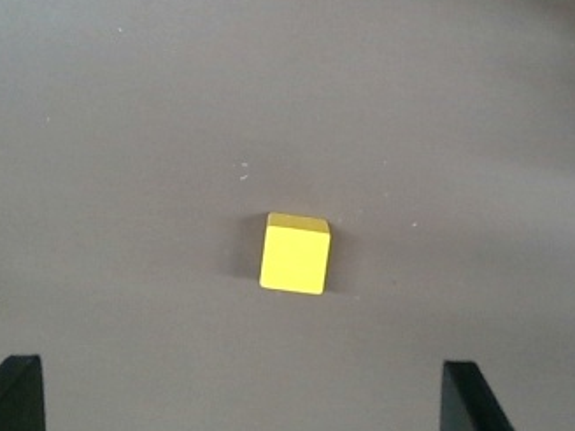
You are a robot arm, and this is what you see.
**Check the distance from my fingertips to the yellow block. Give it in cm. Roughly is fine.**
36 cm in a straight line.

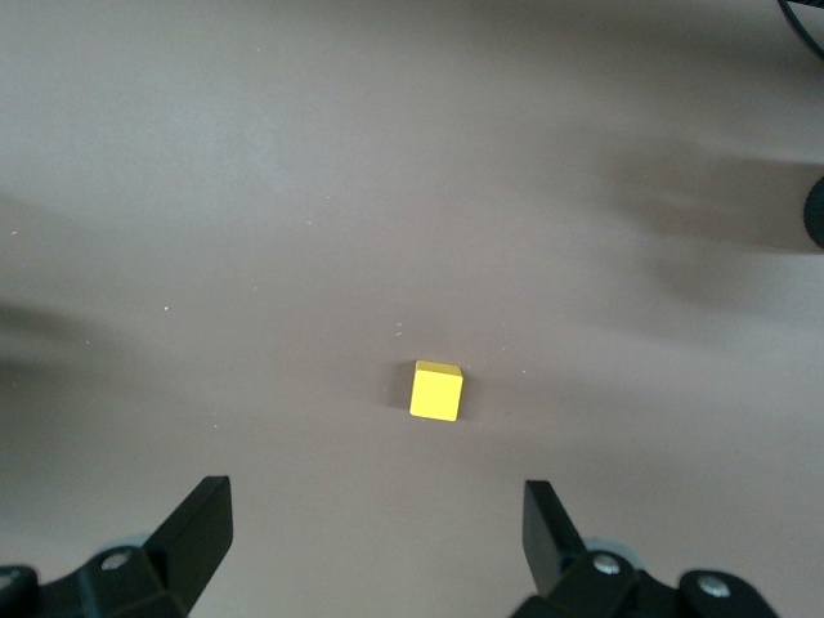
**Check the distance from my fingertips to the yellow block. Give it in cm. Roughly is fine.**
36 cm in a straight line.

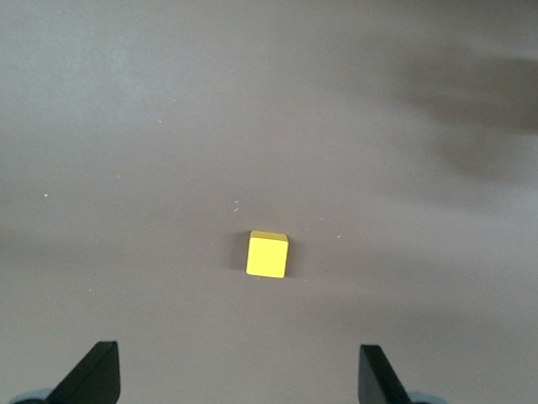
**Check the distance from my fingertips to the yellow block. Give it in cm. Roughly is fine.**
36 cm in a straight line.

